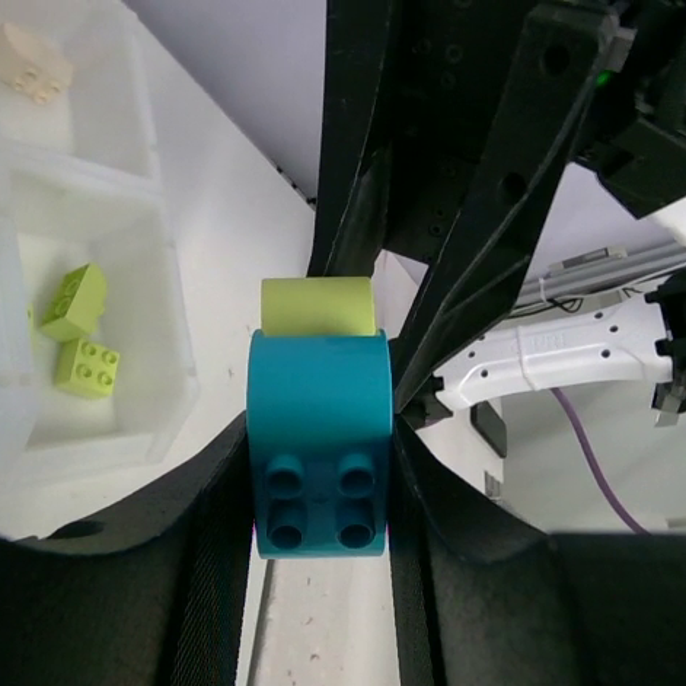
Jaw opening for the lime green brick at column 88, row 364? A rough figure will do. Answer in a sentence. -> It measures about 4 cm.
width of the cyan lego at column 321, row 392? A rough figure will do. Tell me briefly. -> 3 cm
Which is at a greater distance from the camera, the cyan lego at column 321, row 392 or the lime green brick at column 88, row 364? Answer in a sentence. -> I think the lime green brick.
Need the cyan lego at column 321, row 392's length. A rough figure will do. Tell me briefly. -> Maybe 5 cm.
